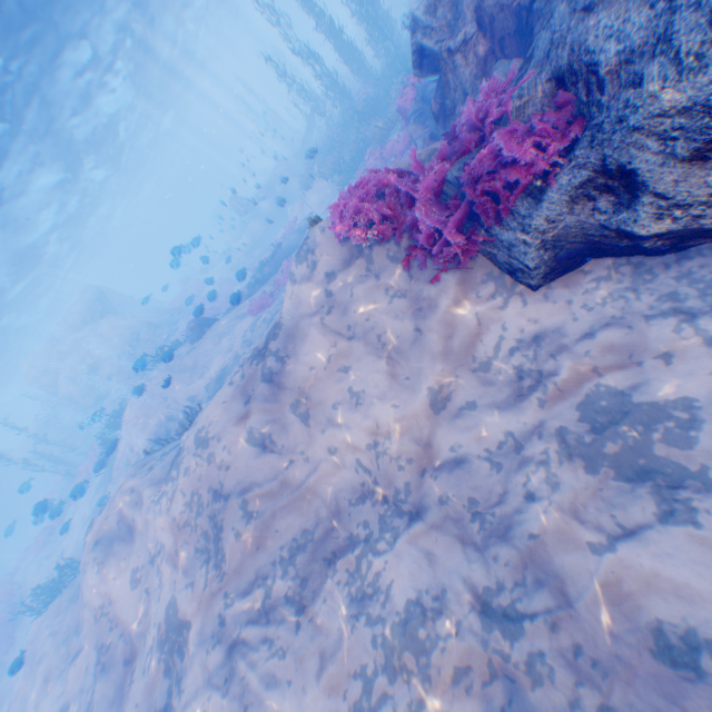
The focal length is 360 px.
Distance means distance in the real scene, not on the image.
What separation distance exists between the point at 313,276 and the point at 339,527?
423cm

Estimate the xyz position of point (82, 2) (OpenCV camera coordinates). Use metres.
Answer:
(-11.46, -14.82, 14.94)

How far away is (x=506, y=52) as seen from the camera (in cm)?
680

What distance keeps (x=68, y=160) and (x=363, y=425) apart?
29410 mm

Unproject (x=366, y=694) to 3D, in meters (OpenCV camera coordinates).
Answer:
(0.12, 3.70, 3.89)

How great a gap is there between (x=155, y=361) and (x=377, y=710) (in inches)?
750

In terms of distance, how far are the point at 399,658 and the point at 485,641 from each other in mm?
1016

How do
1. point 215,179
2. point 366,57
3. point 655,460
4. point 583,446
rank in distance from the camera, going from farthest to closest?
1. point 215,179
2. point 366,57
3. point 583,446
4. point 655,460

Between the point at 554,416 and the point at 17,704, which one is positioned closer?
the point at 554,416

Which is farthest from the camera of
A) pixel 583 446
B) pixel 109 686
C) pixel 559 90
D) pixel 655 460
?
pixel 109 686

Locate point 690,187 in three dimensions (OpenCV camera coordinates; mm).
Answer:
(3145, -1586, 3350)

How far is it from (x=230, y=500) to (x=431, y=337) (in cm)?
428

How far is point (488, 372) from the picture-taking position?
16.3ft

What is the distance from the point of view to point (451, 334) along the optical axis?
539 cm

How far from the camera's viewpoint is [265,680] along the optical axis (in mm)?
4629

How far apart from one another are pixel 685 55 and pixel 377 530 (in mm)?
5947

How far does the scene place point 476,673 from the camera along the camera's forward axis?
3402mm

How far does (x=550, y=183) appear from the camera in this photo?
4.27m

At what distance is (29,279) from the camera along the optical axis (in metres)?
31.1

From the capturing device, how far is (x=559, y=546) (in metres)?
3.64

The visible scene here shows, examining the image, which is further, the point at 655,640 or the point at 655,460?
the point at 655,460

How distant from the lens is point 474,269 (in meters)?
5.46
